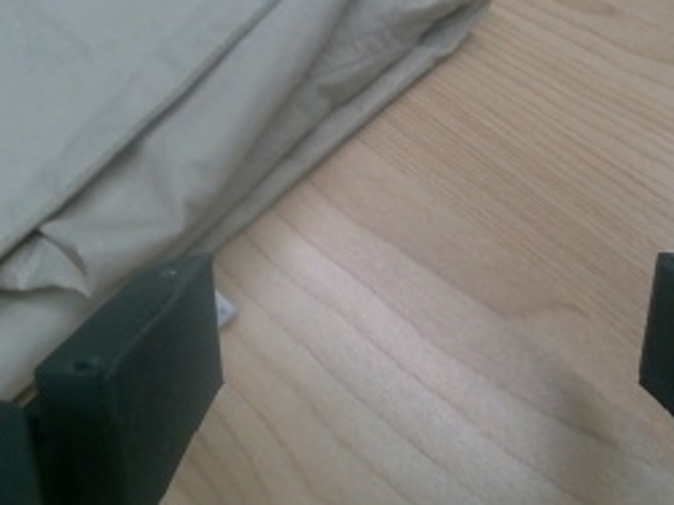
Input: What distance separates the surface at x=89, y=103 from the camera?
Output: 13.7 centimetres.
Input: What distance separates the cloth at x=60, y=103 from the camera?
Output: 14.1 centimetres.
Input: What distance separates the surface at x=170, y=248 from the camera?
Output: 12.4 centimetres.
Input: What distance separates the surface at x=165, y=14 from the camera?
Output: 14.6 centimetres.
Input: What distance separates the surface at x=618, y=57 from the camera?
Output: 16.7 centimetres.
Input: What distance separates the surface at x=363, y=4 from the camera?
Output: 15.2 centimetres.
Input: how far between the surface at x=363, y=4 and the cloth at x=60, y=103
Output: 7.8 centimetres.
Input: How much distance separates the camera from the surface at x=465, y=320?
Output: 12.7 centimetres.
